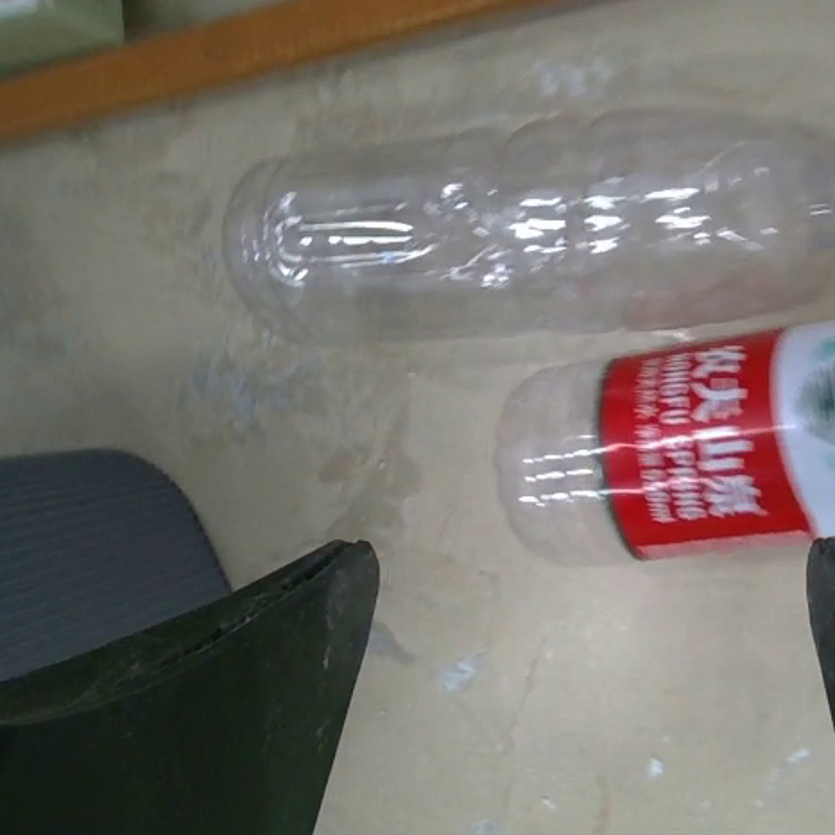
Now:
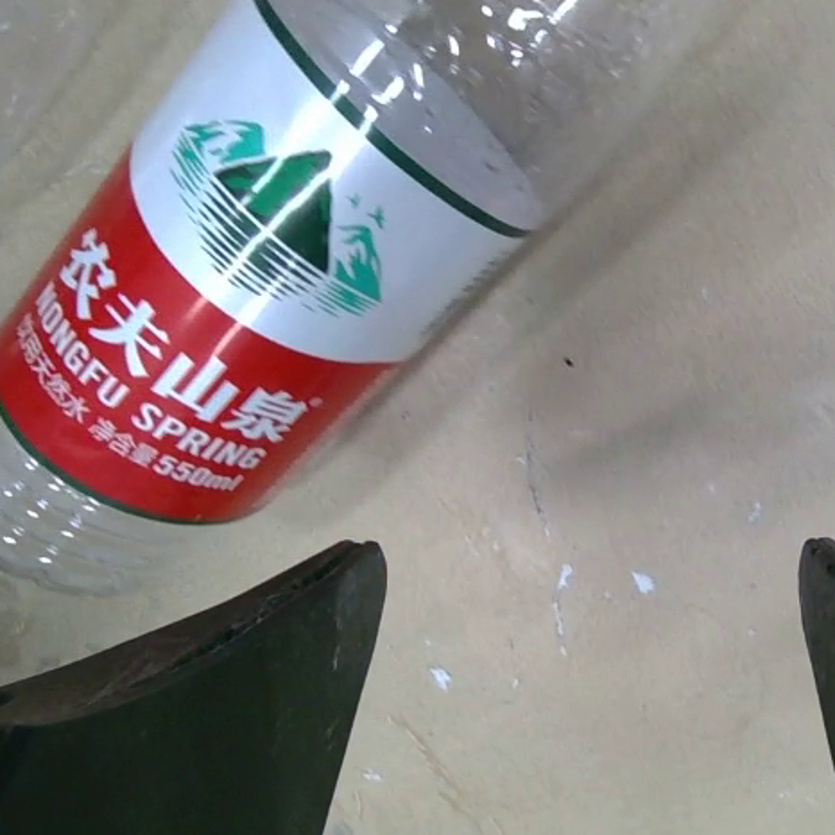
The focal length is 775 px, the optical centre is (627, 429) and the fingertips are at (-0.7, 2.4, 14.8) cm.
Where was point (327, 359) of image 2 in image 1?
[794, 492]
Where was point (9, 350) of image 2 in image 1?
[630, 366]
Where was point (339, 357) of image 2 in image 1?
[801, 497]
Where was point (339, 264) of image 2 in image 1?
out of view
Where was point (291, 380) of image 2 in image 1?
[767, 486]
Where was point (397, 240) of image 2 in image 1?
out of view
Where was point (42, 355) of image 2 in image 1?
[651, 377]
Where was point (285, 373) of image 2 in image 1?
[769, 480]
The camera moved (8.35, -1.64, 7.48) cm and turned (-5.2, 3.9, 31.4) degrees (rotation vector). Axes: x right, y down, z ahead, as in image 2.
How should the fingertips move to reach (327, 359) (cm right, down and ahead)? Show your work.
Same point in image 1: (794, 492)
Lens distortion: small
Without the rotation = (794, 492) rotated by (5.2, -3.9, -31.4) degrees = (732, 344)
Shift in x = 732 - 327 = 405 px
Pixels from centre = 732 - 627 = 105 px
Depth = (focal length · move right - pixels from centre · move ahead) / shift = (775 · 8.35 - 105 · 7.48) / 405 = (6471.25 - 785.4) / 405 = 5685.85 / 405 = 14.0 cm
Right of the camera = (x - centre x) · depth / focal length = (327 - 627) · 14.0 / 775 = -5.4 cm
Down from the camera = (y - centre y) · depth / focal length = (359 - 429) · 14.0 / 775 = -1.3 cm
Offset = (right, down, depth) - fingertips = (-5.4, -1.3, 14.0) - (-0.7, 2.4, 14.8) = (-4.7, -3.7, -0.8) cm
Between the fingers? no
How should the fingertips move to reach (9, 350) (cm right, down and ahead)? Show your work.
Same point in image 1: (630, 366)
Lens distortion: small
Without the rotation = (630, 366) rotated by (5.2, -3.9, -31.4) degrees = (527, 320)
Shift in x = 527 - 9 = 518 px
Pixels from centre = 527 - 627 = -100 px
Depth = (focal length · move right - pixels from centre · move ahead) / shift = (775 · 8.35 - (-100) · 7.48) / 518 = (6471.25 - (-748)) / 518 = 7219.25 / 518 = 13.9 cm
Right of the camera = (x - centre x) · depth / focal length = (9 - 627) · 13.9 / 775 = -11.1 cm
Down from the camera = (y - centre y) · depth / focal length = (350 - 429) · 13.9 / 775 = -1.4 cm
Offset = (right, down, depth) - fingertips = (-11.1, -1.4, 13.9) - (-0.7, 2.4, 14.8) = (-10.4, -3.8, -0.9) cm
Between the fingers? no
